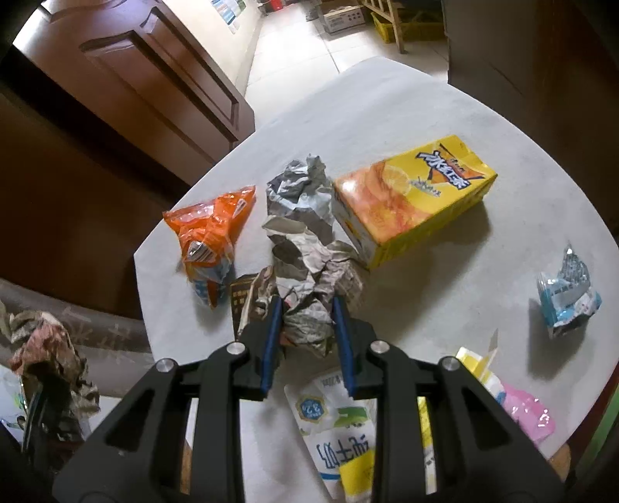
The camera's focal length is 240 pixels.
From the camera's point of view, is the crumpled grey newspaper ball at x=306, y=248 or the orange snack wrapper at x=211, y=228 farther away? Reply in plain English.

The orange snack wrapper is deeper.

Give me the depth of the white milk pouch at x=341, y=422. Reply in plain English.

0.126 metres or so.

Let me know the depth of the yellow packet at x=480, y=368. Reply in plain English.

Estimated at 0.132 metres.

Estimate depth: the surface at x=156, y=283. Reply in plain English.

That's 0.290 metres.

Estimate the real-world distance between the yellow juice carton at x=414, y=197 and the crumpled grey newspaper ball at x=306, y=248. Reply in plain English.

They're about 0.077 metres apart.

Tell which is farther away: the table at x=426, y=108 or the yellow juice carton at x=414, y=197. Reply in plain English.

The table is deeper.

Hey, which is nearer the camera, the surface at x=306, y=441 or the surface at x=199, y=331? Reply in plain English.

That would be the surface at x=306, y=441.

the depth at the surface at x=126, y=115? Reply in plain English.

Estimated at 0.311 metres.

